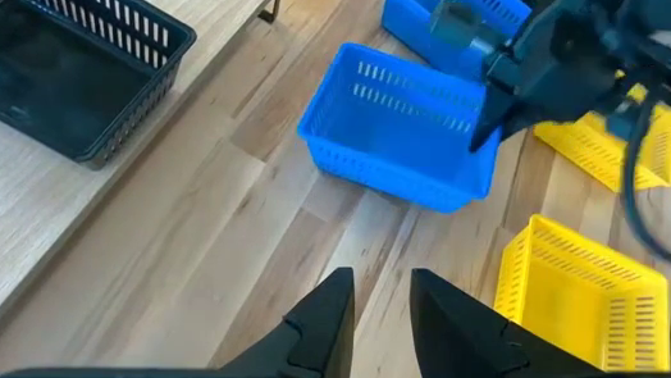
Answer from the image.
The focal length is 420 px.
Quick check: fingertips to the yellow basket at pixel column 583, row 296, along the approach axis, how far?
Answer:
Approximately 27 cm.
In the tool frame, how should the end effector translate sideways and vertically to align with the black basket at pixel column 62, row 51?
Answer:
The sideways and vertical offset from the gripper's axis to the black basket at pixel column 62, row 51 is 23 cm to the left and 7 cm up.
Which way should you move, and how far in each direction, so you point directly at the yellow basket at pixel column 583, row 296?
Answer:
Move 23 cm to the right and 17 cm down to align with the yellow basket at pixel column 583, row 296.
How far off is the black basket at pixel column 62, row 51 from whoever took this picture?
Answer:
Maybe 32 cm.
